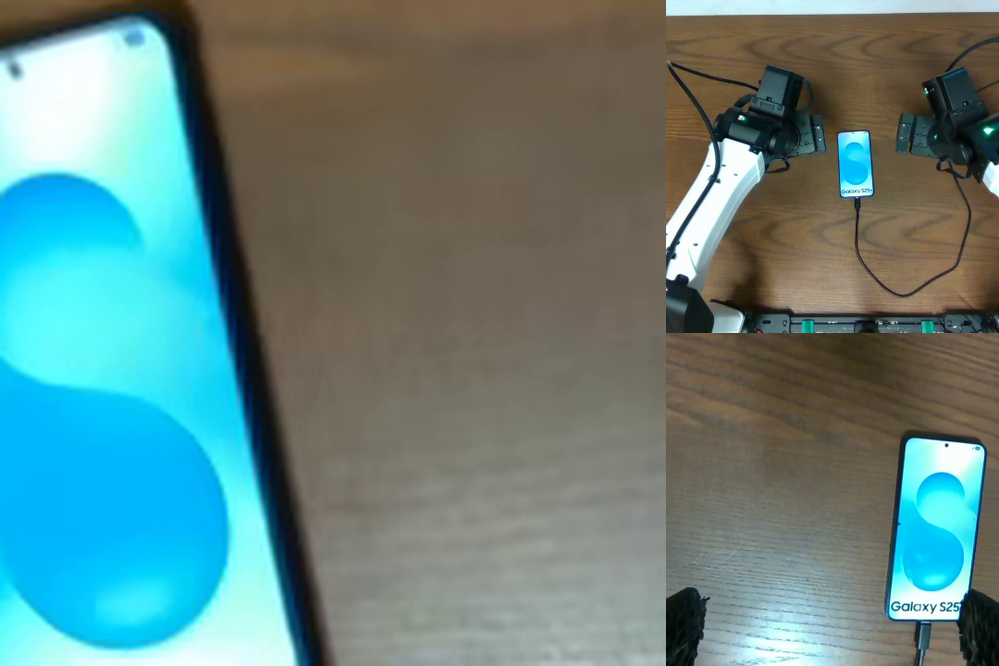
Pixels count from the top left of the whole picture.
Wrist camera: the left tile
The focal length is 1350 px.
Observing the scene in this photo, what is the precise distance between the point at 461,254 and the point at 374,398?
3.6 cm

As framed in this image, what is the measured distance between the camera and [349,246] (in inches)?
11.08

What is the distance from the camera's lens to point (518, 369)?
0.893 ft

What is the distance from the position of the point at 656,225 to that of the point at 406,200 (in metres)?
0.051

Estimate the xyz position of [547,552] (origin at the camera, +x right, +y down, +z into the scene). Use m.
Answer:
(0.045, 0.045, 0.274)

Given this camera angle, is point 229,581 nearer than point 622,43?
No

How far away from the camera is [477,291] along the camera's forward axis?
274 mm

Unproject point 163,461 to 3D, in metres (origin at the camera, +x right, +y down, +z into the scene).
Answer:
(-0.034, 0.027, 0.290)

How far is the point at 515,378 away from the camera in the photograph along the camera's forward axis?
273 millimetres

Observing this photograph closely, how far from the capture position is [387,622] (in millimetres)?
287

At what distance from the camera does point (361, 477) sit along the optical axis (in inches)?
11.24

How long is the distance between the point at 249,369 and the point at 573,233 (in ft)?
0.246

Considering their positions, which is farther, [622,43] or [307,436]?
[307,436]

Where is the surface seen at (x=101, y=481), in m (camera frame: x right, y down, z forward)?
(-0.048, 0.031, 0.295)

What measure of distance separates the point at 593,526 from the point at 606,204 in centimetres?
6.6

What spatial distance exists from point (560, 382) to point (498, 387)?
0.042 feet

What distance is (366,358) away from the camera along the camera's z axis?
28.3 cm

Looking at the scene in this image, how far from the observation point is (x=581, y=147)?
0.264 m

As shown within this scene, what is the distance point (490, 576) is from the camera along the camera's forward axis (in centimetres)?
27.9
